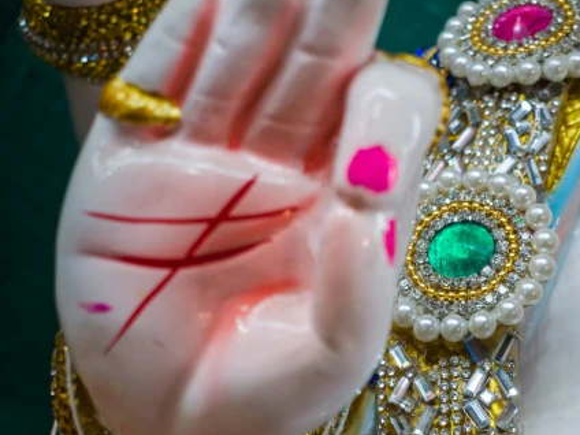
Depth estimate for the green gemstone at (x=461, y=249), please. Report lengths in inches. Somewhere near 20.3 inches.
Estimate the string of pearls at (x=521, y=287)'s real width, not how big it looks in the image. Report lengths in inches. The string of pearls at (x=521, y=287): about 1.9 inches.
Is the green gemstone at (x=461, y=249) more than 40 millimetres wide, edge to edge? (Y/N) N
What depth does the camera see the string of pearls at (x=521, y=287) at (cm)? Close to 50.1 centimetres.
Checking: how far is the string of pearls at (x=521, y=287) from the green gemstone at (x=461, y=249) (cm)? They're about 2.4 centimetres apart.
